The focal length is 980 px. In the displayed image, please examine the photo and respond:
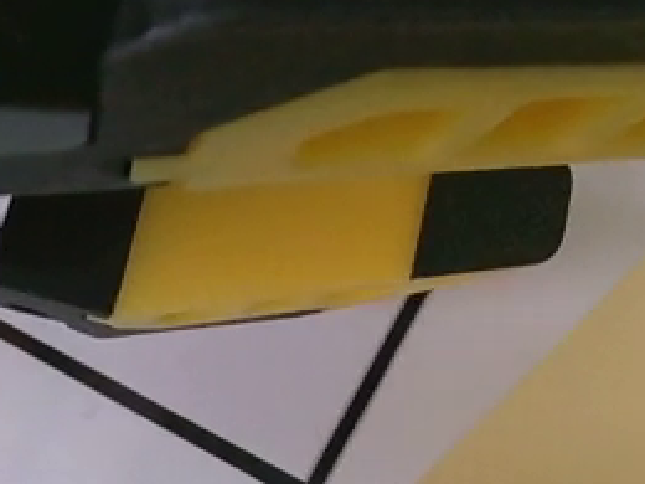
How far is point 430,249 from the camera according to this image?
136mm

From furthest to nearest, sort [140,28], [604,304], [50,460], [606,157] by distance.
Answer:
[50,460]
[604,304]
[606,157]
[140,28]

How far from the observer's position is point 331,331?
0.19 metres

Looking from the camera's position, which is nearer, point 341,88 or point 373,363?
point 341,88

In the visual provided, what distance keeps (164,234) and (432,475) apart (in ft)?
0.25

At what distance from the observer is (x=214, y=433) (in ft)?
0.63

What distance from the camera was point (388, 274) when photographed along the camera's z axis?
5.24 inches

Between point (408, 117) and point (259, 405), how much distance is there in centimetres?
13.4

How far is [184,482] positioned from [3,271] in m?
0.08

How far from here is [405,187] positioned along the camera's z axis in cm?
13.6

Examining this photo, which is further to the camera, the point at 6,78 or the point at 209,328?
the point at 209,328

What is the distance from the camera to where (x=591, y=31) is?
2.01 inches

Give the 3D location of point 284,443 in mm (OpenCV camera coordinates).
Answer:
(-7, 39, 187)

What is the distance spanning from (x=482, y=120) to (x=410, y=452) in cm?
12.5

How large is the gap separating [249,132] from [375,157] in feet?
0.05

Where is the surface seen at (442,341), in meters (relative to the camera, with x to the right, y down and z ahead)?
(0.023, 0.019, 0.187)

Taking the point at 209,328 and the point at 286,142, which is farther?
the point at 209,328

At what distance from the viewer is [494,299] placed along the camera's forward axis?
18.8cm

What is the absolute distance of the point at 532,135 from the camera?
7.1cm

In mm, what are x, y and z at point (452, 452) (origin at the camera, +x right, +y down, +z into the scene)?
(23, 38, 175)

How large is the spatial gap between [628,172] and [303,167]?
0.449ft

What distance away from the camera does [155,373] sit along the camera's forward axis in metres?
0.20

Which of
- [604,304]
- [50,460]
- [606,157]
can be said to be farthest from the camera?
[50,460]
